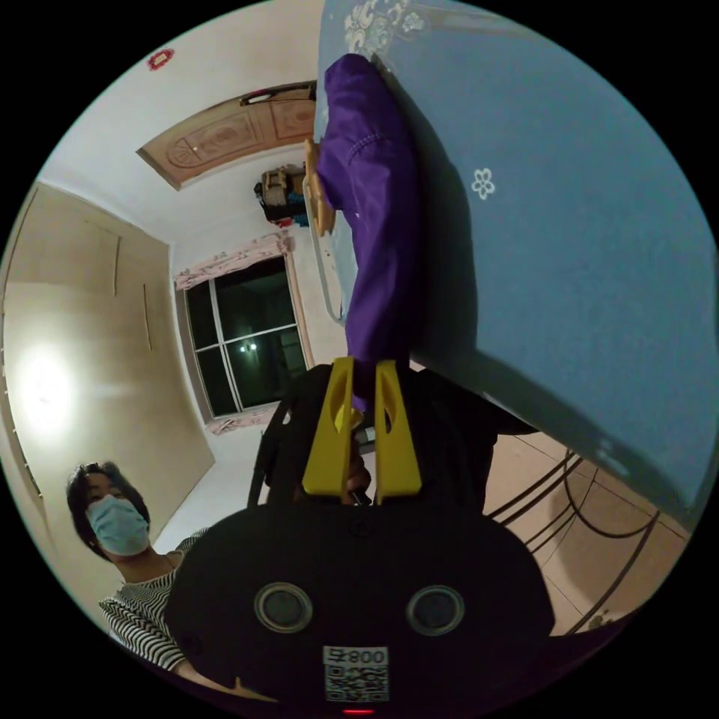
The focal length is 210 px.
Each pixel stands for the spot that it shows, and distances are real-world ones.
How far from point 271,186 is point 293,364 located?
2.722 m

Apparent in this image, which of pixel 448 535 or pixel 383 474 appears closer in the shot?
pixel 448 535

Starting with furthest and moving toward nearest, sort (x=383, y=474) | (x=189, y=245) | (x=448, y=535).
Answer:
(x=189, y=245)
(x=383, y=474)
(x=448, y=535)

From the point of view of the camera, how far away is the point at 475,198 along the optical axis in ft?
0.227

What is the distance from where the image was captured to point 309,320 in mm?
3109

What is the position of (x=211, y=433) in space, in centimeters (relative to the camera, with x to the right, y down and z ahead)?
(-270.3, 122.0, 318.8)

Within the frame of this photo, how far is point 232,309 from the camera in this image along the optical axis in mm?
3190

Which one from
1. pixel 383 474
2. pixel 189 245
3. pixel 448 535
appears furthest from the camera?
pixel 189 245

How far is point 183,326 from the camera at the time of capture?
2.921m

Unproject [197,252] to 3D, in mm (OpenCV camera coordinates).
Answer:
(-2782, -1965, 2662)

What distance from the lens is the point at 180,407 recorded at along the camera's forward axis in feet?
9.059

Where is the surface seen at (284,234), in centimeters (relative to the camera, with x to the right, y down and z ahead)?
(-115.6, -205.4, 280.1)

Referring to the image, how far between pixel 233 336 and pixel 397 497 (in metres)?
3.953

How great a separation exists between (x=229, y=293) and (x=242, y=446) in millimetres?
2695

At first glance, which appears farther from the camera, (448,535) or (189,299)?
(189,299)

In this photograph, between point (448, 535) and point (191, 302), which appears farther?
point (191, 302)

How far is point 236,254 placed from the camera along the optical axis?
2.722m

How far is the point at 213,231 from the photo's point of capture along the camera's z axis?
2632mm

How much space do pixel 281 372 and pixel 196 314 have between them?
1.953 meters

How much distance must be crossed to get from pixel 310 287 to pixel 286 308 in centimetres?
57.9

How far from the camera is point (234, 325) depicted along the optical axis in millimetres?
3253

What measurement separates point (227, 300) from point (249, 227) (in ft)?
4.270

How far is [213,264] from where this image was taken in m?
2.730
